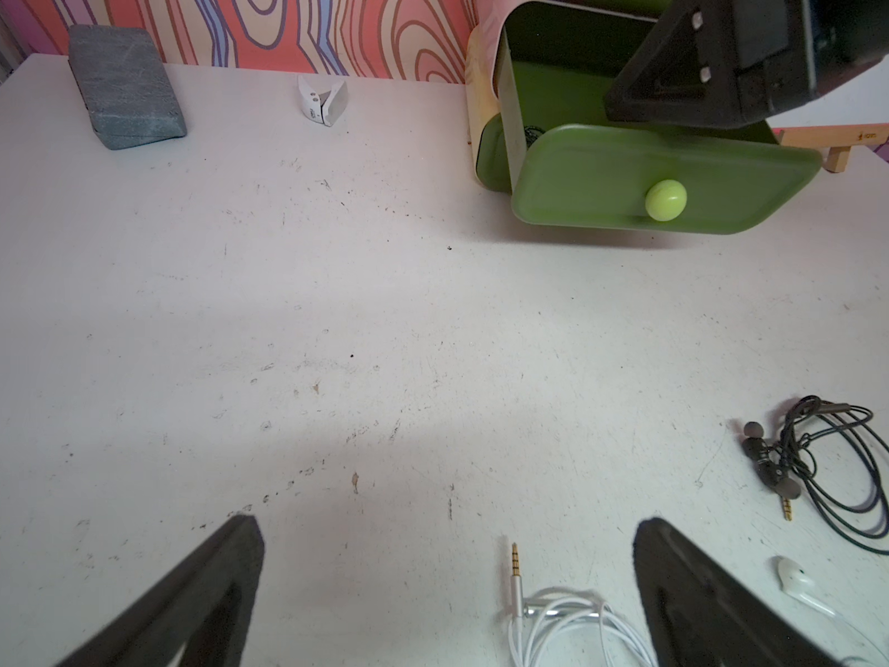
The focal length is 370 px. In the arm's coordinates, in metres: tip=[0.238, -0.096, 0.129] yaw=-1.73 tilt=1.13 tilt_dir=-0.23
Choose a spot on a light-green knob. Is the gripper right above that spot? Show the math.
Light-green knob: pixel (667, 195)
Spot straight below the gripper: (423, 584)
Offset right in the image ≈ 0.138 m
Offset up in the image ≈ 0.186 m
Image right, in the arm's axes = (cos(yaw), sin(yaw)) = (cos(-1.73), sin(-1.73)) = (-0.159, -0.987)
Image up, in the arm's axes = (-sin(yaw), cos(yaw)) = (0.987, -0.159)
Move = offset right · image right + offset up · image up = 0.138 · (-0.159, -0.987) + 0.186 · (0.987, -0.159) = (0.162, -0.166) m
Goal = tip + move = (0.238, -0.096) + (0.162, -0.166) = (0.400, -0.262) m
Length of the move = √(0.162² + (-0.166)²) = 0.232 m
Lined up (within 0.02 m)? 0.232 ≥ 0.02, so no
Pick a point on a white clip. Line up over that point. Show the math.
White clip: pixel (323, 105)
Spot straight below the gripper: (423, 584)
Offset right in the image ≈ -0.127 m
Offset up in the image ≈ 0.398 m
Image right, in the arm's axes = (cos(yaw), sin(yaw)) = (cos(-1.73), sin(-1.73)) = (-0.159, -0.987)
Image up, in the arm's axes = (-sin(yaw), cos(yaw)) = (0.987, -0.159)
Move = offset right · image right + offset up · image up = -0.127 · (-0.159, -0.987) + 0.398 · (0.987, -0.159) = (0.413, 0.062) m
Goal = tip + move = (0.238, -0.096) + (0.413, 0.062) = (0.651, -0.034) m
Length of the move = √(0.413² + 0.062²) = 0.418 m
Lined up before moving (within 0.02 m)? 0.418 ≥ 0.02, so no
